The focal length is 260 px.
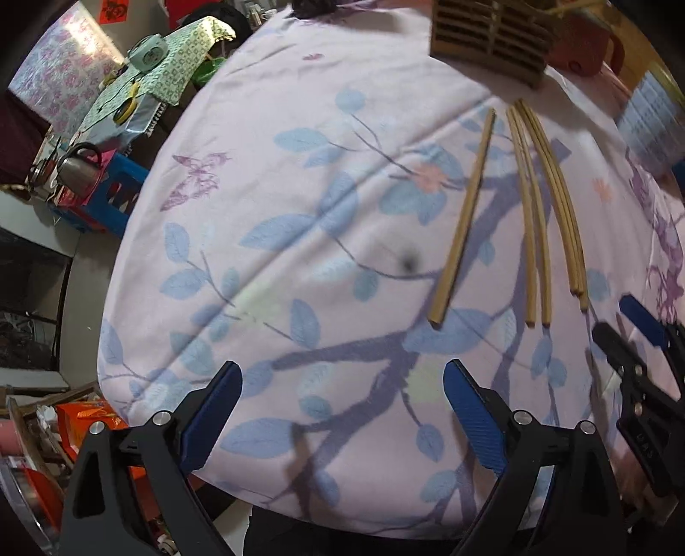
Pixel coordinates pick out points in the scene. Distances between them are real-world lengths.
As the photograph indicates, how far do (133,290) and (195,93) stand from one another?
1.91 metres

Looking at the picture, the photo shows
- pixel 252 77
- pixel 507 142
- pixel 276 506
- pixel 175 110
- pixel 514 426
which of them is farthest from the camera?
pixel 175 110

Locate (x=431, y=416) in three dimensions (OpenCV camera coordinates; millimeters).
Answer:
(53, 75, 140)

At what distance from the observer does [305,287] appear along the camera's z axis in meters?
0.16

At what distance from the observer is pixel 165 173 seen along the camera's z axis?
7.66 inches

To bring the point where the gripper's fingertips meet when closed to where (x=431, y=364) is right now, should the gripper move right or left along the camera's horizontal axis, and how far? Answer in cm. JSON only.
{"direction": "right", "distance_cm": 5.2}

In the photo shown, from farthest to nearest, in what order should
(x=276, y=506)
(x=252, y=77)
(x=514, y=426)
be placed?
1. (x=252, y=77)
2. (x=276, y=506)
3. (x=514, y=426)

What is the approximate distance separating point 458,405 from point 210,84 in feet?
1.27

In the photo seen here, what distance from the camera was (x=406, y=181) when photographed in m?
0.17

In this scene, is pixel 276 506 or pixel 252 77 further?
pixel 252 77

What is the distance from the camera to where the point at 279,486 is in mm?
135

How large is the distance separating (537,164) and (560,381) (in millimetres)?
179

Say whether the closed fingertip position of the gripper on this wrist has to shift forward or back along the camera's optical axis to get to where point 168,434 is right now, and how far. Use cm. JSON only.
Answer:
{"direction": "back", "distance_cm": 7.1}

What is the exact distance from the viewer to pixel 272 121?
0.20 m

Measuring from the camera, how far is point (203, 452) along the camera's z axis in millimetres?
68

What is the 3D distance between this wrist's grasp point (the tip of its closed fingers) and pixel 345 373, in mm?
25

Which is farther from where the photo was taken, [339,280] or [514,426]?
[339,280]

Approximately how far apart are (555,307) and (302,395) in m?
0.18

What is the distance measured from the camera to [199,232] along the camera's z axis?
7.10 inches

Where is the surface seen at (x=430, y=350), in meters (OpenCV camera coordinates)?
(0.052, 0.036, 0.148)

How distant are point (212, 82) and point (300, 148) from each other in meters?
0.19

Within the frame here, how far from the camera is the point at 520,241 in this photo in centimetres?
15.4

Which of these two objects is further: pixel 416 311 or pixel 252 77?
pixel 252 77

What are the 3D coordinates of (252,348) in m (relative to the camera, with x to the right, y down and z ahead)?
(-0.058, 0.037, 0.159)

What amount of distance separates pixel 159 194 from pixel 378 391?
0.25m

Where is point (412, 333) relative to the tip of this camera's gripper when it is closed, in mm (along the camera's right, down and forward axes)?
(41, -10, 21)

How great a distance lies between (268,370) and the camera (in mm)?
155
